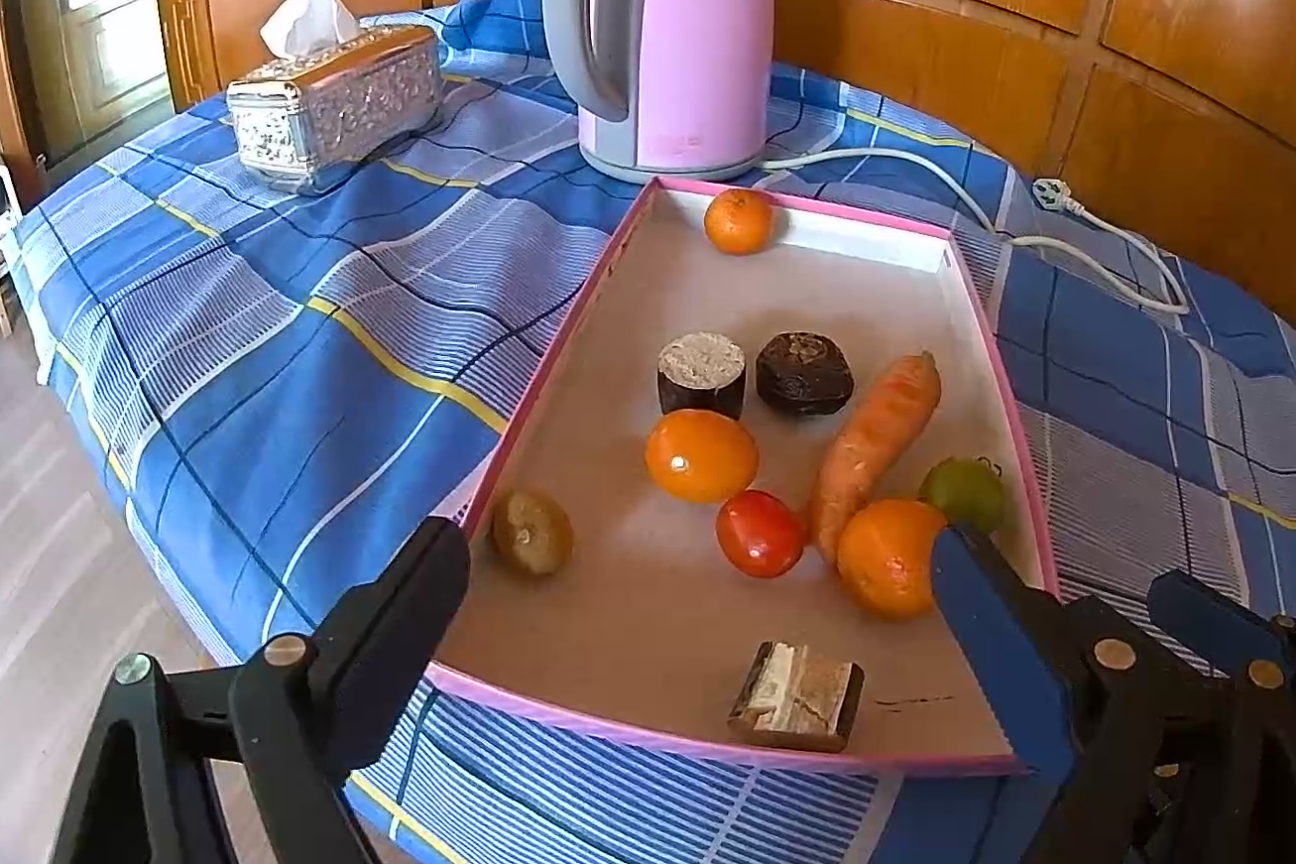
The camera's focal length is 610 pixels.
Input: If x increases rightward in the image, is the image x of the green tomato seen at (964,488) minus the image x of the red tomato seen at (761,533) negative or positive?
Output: positive
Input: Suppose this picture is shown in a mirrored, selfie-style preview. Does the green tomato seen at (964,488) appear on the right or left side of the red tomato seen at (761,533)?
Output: left
